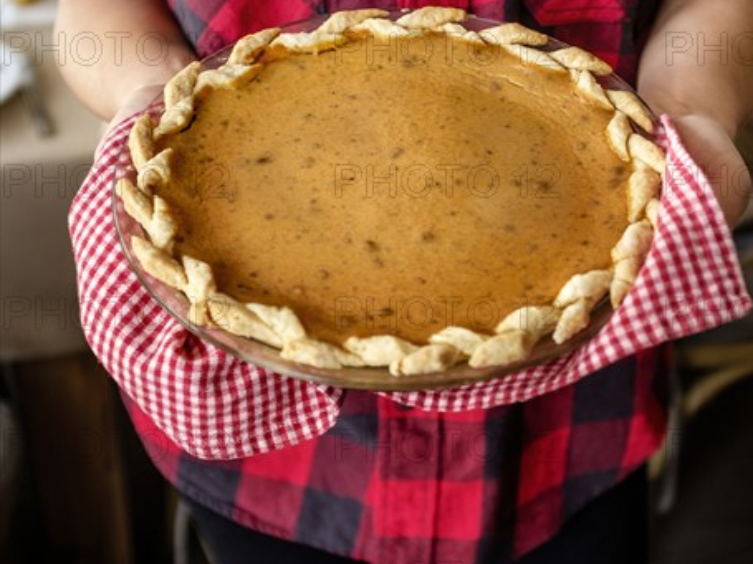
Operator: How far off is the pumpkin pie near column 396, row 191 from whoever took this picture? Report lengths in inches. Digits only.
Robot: 31.5
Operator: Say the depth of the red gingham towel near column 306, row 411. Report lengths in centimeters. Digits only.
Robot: 82.2
